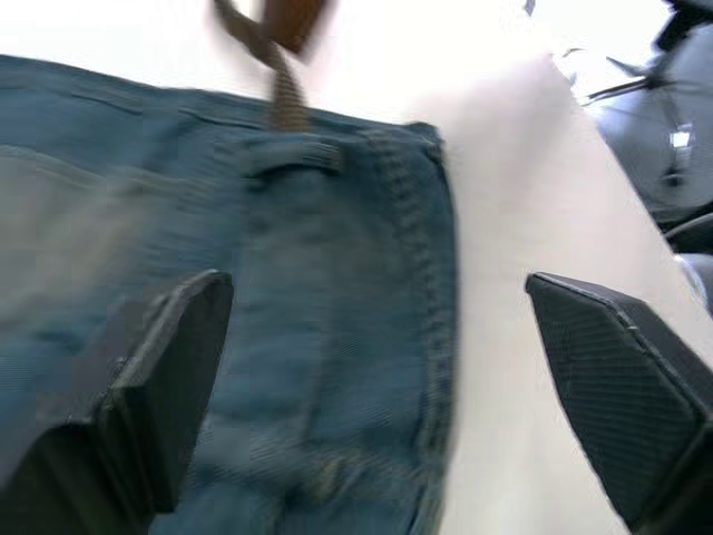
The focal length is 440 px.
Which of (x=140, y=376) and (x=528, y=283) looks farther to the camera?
(x=528, y=283)

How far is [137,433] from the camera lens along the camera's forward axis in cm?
6.0

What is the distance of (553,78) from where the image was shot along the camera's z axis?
39.5cm

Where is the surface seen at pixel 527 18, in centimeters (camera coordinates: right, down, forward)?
(18.0, -26.0, 45.6)

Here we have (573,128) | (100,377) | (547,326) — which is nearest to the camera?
(100,377)

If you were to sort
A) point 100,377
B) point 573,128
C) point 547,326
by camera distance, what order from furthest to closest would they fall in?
point 573,128 > point 547,326 > point 100,377

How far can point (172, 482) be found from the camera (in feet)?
0.21

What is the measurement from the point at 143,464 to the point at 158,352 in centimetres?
1.7

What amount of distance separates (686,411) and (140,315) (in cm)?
7.9

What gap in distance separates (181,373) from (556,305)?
73mm

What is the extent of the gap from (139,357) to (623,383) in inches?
2.89

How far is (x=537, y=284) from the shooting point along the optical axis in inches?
3.90

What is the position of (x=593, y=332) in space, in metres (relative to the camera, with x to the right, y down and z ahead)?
(0.042, 0.012, 0.077)

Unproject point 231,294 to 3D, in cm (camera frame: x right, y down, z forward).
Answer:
(-3.0, 0.7, 10.4)

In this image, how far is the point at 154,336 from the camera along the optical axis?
65 mm

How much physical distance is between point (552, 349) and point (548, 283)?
0.046 ft

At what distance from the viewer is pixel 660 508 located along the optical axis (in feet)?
0.21

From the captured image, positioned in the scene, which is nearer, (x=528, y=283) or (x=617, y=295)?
(x=617, y=295)

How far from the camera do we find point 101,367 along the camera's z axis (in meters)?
0.06

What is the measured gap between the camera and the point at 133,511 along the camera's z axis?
0.208 ft

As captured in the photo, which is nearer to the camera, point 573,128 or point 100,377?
point 100,377

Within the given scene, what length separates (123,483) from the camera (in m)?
0.06
